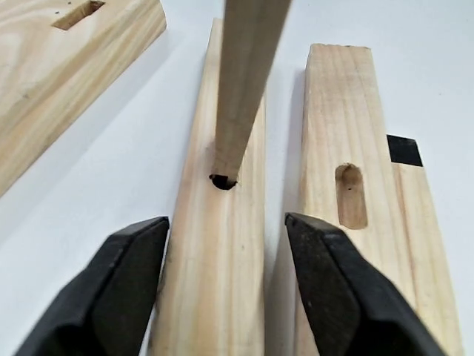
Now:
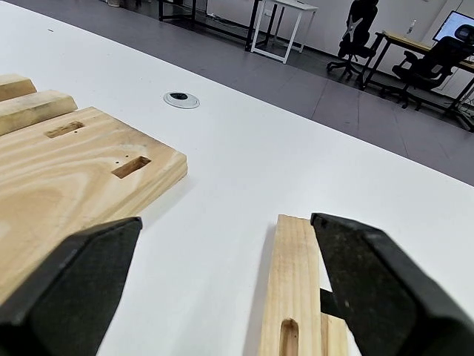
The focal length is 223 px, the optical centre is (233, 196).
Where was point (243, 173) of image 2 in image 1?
hidden
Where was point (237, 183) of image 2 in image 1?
hidden
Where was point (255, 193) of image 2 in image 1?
hidden
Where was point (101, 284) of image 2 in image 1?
on the gripper
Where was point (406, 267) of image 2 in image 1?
on the gripper
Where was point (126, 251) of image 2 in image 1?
on the gripper
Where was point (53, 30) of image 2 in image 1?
out of view
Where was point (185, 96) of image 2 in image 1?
out of view
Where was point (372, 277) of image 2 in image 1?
on the gripper
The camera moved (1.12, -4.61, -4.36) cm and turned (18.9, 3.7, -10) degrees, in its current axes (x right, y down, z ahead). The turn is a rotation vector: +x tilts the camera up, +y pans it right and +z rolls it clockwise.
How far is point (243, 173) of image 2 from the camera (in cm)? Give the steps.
Match in image 1: hidden, so can't triangulate
Depth by eye ≈ 26.3 cm
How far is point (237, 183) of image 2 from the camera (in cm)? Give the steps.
Match in image 1: hidden, so can't triangulate
Depth by eye ≈ 24.9 cm
